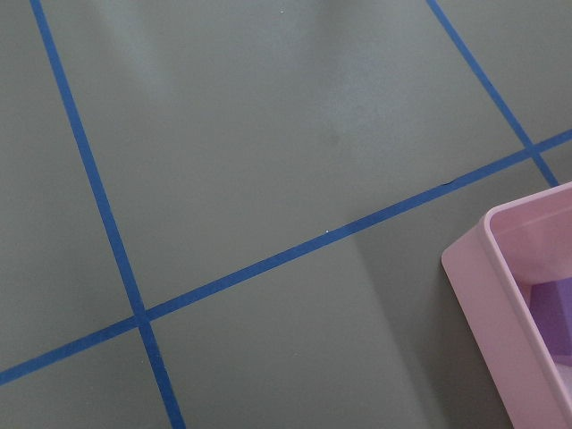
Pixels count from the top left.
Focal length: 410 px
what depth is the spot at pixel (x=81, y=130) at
39.8cm
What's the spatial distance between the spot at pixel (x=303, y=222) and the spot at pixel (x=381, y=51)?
20.4cm
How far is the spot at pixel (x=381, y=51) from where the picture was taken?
43.5cm
